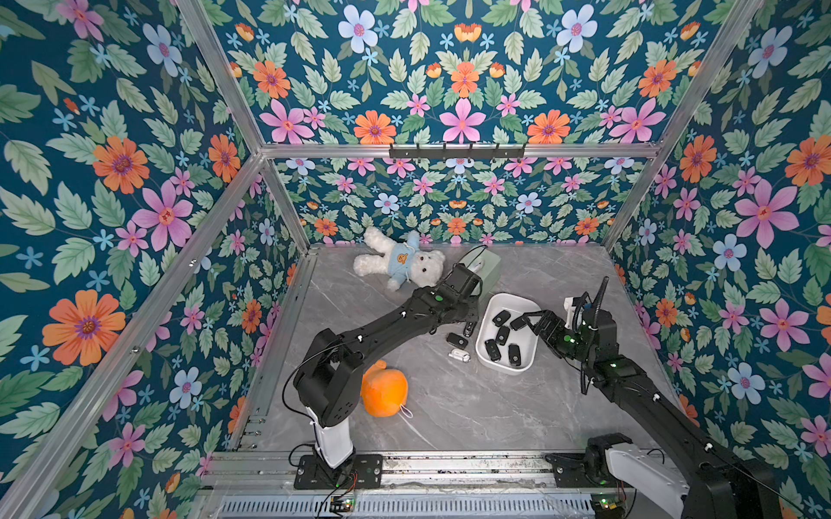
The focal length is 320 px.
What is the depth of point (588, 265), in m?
1.167
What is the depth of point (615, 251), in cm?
123.2
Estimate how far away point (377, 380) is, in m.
0.804
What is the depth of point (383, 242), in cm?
110.6
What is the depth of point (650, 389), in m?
0.553
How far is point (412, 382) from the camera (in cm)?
89.6
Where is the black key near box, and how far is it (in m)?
(493, 347), 0.941 m
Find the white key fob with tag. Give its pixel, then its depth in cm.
(457, 354), 93.7 cm
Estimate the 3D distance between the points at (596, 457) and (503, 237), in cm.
78.4
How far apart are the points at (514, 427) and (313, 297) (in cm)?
75.1
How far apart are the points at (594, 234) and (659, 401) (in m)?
0.836
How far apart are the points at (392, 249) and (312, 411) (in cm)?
67.9
